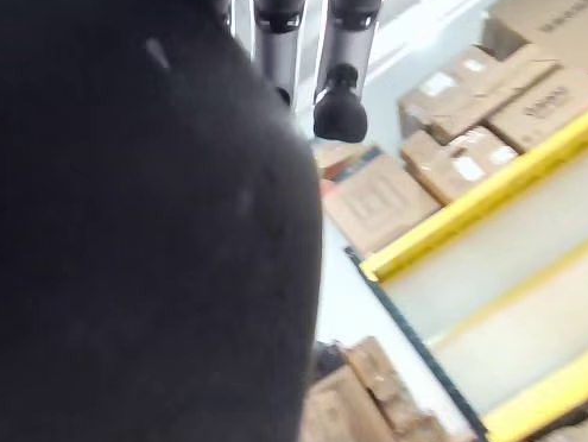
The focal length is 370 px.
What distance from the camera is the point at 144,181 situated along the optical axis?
0.186 ft

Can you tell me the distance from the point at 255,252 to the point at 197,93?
0.031 meters

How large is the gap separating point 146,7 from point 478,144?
1300 mm

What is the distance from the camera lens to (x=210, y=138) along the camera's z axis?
62 mm

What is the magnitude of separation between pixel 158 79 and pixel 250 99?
1.7 centimetres

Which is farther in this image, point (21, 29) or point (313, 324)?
point (313, 324)

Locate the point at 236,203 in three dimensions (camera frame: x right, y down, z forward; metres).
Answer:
(-0.010, -0.003, 0.067)

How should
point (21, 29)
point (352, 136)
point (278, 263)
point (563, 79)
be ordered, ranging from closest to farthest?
point (21, 29)
point (278, 263)
point (352, 136)
point (563, 79)

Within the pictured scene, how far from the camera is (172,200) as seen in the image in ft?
0.195

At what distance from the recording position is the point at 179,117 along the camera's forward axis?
59mm

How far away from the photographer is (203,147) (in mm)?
61

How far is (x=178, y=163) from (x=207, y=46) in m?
0.022

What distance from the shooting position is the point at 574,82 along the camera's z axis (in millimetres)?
1164

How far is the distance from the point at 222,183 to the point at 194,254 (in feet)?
0.044

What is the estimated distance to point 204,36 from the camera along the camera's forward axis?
2.53 inches

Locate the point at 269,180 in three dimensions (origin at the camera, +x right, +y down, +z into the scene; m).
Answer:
(-0.005, -0.008, 0.072)

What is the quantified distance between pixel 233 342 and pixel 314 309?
0.024m

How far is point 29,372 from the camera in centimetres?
4.6

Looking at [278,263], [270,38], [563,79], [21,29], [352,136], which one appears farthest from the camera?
[563,79]

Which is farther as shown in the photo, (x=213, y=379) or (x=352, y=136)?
(x=352, y=136)

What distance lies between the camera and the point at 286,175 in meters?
0.075

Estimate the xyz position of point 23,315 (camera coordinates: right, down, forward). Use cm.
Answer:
(-3.5, 1.2, 4.5)

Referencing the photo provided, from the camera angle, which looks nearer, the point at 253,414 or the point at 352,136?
the point at 253,414
